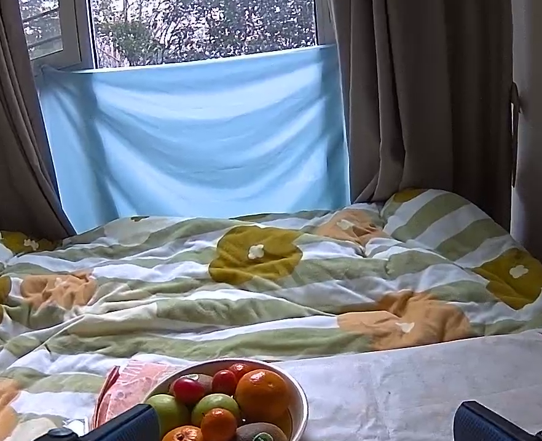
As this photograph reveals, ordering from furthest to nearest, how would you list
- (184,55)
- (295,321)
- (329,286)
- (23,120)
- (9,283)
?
(184,55)
(23,120)
(9,283)
(329,286)
(295,321)

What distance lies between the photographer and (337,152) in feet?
5.764

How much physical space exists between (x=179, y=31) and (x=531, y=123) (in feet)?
4.277

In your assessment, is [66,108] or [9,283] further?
[66,108]

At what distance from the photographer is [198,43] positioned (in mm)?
1635

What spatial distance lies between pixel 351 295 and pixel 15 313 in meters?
0.882

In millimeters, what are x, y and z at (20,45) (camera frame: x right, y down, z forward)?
(-919, -684, 1428)

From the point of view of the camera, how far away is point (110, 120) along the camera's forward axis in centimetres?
168.8

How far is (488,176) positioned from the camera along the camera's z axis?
1568 mm

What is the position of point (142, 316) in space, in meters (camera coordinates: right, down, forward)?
(-0.306, 0.218, 1.038)

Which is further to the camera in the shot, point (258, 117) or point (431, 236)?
point (258, 117)

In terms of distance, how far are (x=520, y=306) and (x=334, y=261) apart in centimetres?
46.4

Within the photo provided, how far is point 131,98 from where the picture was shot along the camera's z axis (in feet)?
5.461

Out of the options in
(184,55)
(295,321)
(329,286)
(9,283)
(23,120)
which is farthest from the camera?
(184,55)

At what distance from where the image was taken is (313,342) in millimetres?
896

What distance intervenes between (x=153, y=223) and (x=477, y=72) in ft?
3.999

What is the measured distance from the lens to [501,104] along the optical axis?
1.455 m

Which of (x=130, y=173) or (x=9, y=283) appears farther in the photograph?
(x=130, y=173)

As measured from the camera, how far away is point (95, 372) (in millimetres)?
914

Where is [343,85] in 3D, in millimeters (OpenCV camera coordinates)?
(236, -468, 1510)

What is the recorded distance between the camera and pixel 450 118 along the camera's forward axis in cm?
146.0

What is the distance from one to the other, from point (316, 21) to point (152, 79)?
0.638m

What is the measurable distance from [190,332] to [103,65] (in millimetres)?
1175
